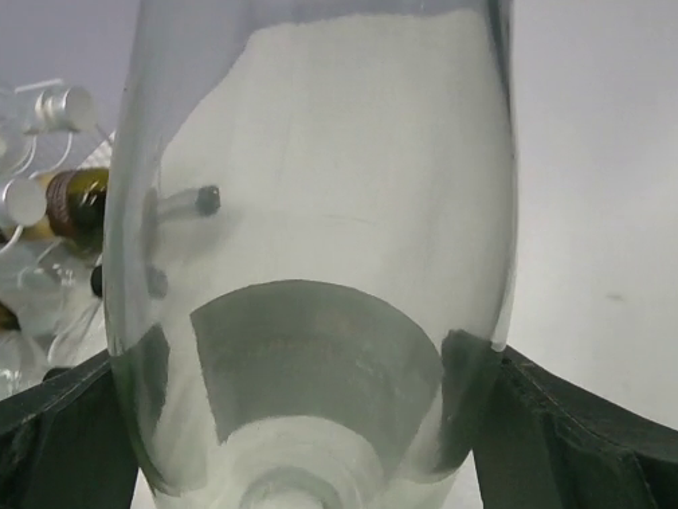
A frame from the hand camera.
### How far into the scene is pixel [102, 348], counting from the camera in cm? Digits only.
44.4

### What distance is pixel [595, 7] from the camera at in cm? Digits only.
56.0

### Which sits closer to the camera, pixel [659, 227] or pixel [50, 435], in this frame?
pixel [50, 435]

